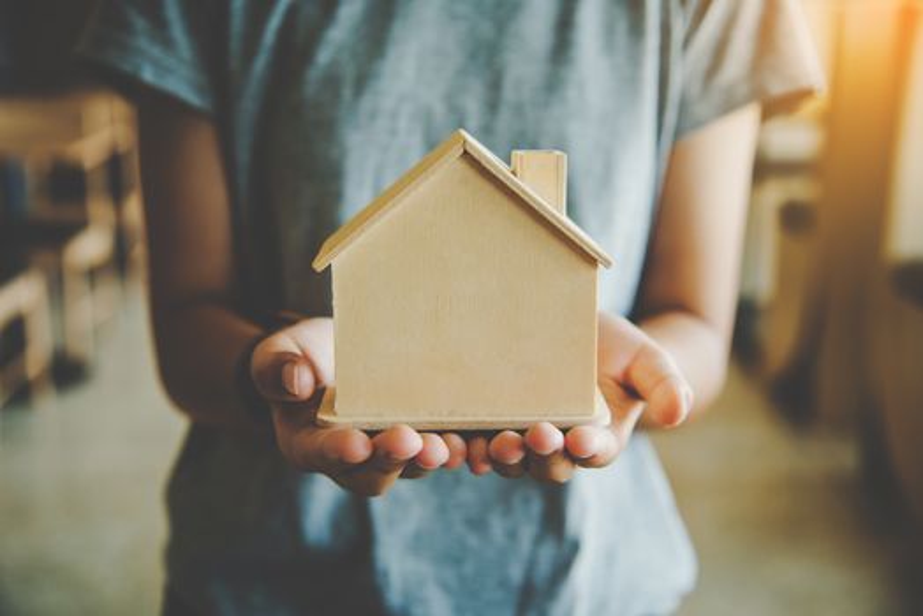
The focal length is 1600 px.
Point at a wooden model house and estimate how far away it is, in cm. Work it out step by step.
Position in the image: (465, 300)
Opposite edges: (409, 423), (529, 152)
Size in the image = √((529 − 409)² + (423 − 152)²) = 296 px
Real size ≈ 13.0 cm
Distance = focal length × real size / size in the image = 1600 × 13.0 / 296 = 70.3 cm
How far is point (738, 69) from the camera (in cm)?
81.5
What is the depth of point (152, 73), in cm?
79.0
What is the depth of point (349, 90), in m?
0.798
